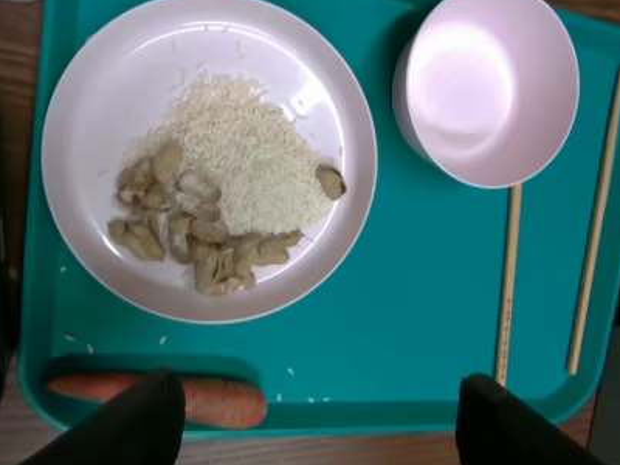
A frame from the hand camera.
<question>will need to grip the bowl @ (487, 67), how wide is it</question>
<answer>roughly 0.113 meters</answer>
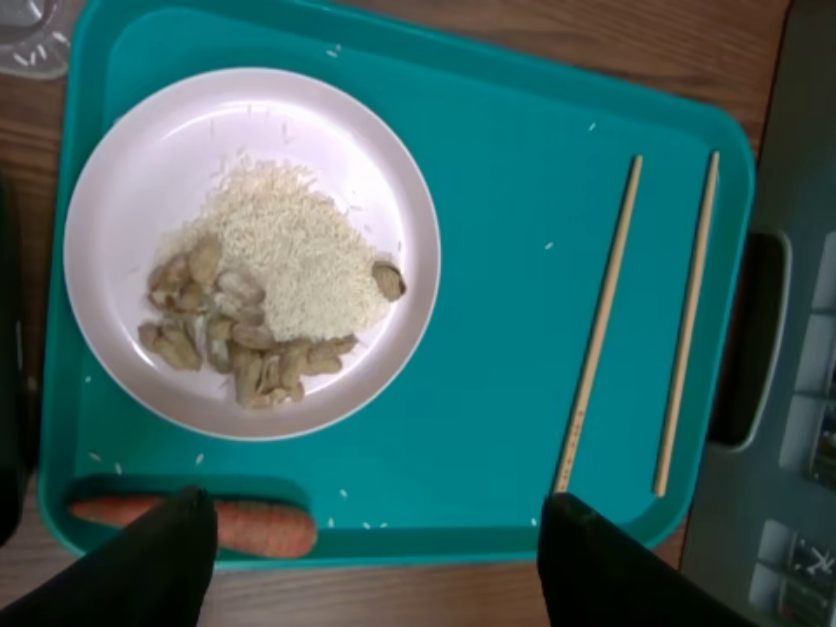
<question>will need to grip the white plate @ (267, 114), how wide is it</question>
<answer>roughly 0.186 meters</answer>
